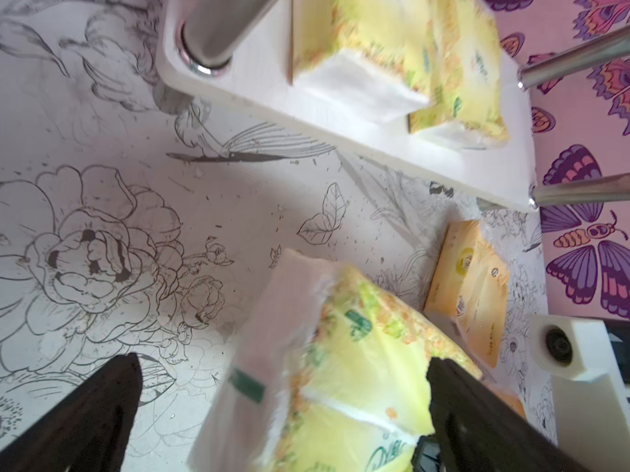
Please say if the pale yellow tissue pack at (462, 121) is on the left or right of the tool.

right

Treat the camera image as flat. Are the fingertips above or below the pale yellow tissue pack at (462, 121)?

below

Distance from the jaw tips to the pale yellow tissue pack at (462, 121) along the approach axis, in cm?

16.8

